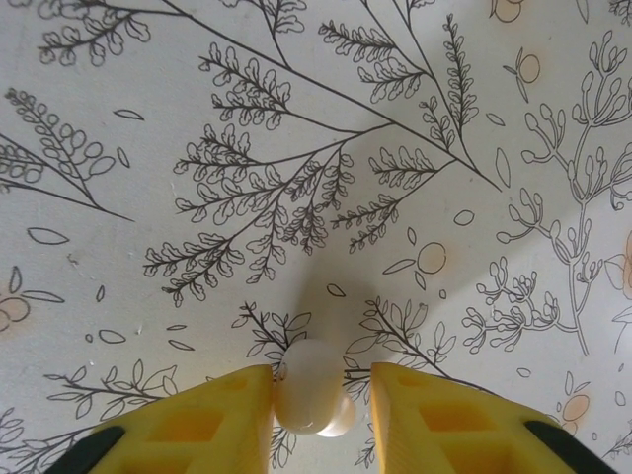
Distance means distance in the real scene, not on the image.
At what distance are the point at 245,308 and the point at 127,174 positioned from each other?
0.123 feet

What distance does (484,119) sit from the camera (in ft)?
0.32

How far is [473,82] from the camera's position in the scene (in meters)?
0.09

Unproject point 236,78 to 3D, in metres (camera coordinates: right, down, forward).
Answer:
(-0.016, -0.031, 0.076)

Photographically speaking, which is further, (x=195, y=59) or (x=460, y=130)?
(x=460, y=130)

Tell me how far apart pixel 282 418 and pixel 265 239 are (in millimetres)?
43

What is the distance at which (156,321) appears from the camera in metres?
0.08

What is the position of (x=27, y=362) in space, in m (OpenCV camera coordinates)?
(-0.058, 0.025, 0.075)

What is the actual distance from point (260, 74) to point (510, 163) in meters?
0.07

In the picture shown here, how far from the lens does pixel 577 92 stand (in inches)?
4.17

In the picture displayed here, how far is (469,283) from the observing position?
109 mm

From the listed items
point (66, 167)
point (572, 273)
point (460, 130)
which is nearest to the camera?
point (66, 167)

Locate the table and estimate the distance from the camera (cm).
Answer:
(197, 118), 7.6 cm

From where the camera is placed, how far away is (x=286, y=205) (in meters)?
0.09

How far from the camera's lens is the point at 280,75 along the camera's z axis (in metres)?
0.08

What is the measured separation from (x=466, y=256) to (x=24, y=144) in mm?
103

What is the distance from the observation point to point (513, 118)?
10.1 centimetres

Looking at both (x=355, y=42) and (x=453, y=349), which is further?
(x=453, y=349)
